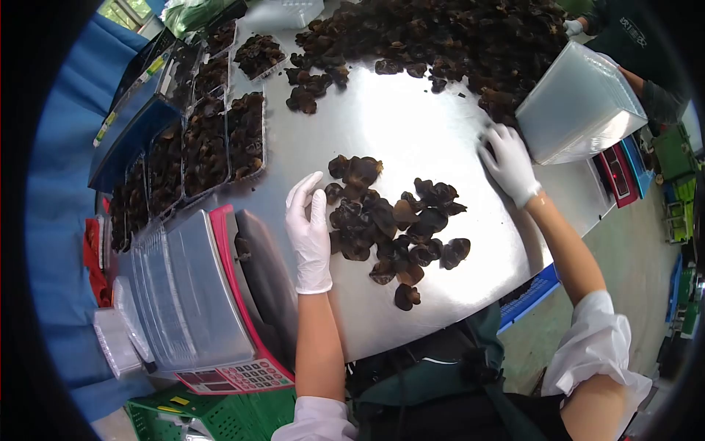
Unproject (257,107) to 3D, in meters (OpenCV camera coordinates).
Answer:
(-0.221, -0.230, 0.363)

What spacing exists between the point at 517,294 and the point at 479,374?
931 millimetres

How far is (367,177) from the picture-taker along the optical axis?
33.8cm

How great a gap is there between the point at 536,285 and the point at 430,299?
1.029 meters

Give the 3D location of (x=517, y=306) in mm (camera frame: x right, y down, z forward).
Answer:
(743, 411, 895)

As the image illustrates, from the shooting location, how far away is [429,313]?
32.1cm

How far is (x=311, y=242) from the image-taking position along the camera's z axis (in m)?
0.278

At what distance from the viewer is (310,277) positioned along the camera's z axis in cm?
28.5

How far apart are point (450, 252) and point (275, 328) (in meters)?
0.306

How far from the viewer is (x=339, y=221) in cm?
32.5

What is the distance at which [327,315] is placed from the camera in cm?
28.9

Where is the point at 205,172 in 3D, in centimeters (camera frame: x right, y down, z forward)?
(-28.8, -9.2, 31.5)

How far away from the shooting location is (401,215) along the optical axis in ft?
1.042

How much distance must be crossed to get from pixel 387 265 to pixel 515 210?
9.64 inches

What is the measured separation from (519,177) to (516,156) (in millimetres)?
34

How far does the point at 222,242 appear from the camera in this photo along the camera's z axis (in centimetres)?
27.9

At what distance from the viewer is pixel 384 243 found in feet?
1.057

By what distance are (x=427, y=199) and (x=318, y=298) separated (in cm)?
21.4
